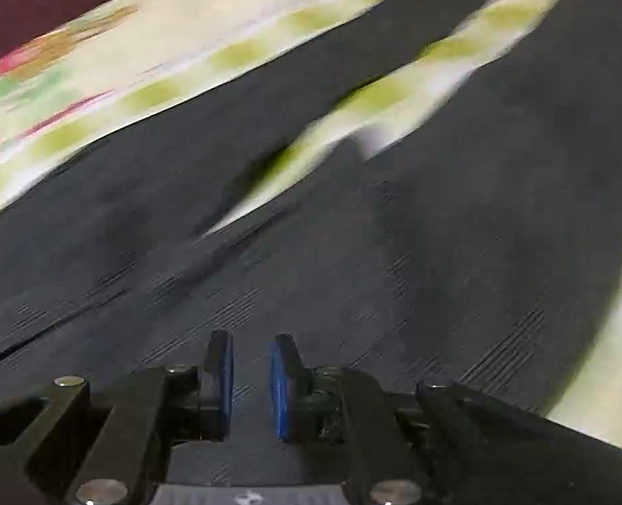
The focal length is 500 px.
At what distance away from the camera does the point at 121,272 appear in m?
0.282

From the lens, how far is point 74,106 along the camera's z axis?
52.5cm

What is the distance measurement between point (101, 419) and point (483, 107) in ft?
1.029

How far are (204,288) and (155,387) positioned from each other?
159 millimetres

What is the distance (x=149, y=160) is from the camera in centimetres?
34.2

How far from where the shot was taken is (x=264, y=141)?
0.353 m

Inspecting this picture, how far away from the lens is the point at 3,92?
2.239 feet

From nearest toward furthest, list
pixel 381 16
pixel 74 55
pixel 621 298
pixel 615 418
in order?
pixel 615 418 < pixel 621 298 < pixel 381 16 < pixel 74 55

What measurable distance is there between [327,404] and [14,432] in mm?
63

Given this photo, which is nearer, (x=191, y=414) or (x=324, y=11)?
(x=191, y=414)

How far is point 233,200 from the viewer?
31.9 cm

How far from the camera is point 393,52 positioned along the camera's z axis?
0.456 meters

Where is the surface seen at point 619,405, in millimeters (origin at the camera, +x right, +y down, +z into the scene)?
(128, 63, 171)

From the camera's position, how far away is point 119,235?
1.002 feet

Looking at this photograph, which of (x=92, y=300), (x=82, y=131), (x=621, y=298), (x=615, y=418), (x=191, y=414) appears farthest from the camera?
(x=82, y=131)

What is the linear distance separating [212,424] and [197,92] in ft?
1.471

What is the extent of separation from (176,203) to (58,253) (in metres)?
0.087

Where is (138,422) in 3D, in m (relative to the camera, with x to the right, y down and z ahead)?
(-0.030, 0.031, 0.082)

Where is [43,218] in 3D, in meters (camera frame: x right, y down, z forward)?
(-0.191, -0.023, 0.325)

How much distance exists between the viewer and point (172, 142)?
35.5 cm

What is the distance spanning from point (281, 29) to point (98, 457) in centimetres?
59.0

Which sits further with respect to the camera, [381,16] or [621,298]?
[381,16]

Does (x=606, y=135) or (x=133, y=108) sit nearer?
(x=606, y=135)
